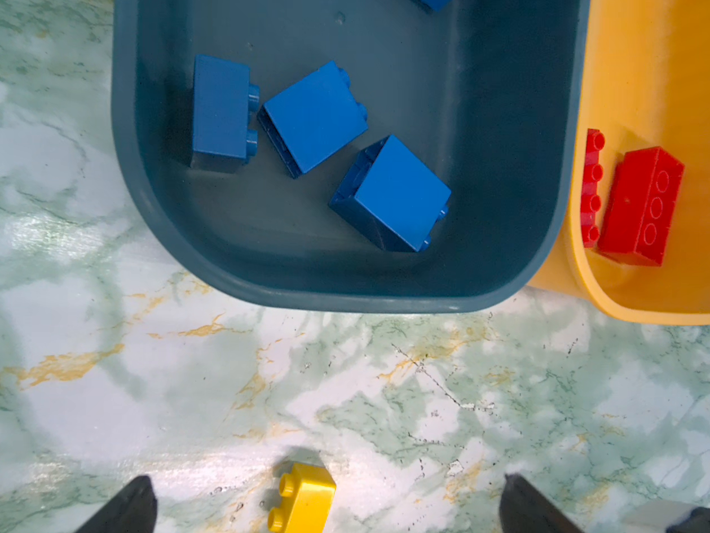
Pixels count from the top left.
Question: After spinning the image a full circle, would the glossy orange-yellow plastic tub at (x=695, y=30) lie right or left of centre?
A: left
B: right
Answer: B

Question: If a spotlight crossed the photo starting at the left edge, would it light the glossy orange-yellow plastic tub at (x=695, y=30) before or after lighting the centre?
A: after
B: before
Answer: A

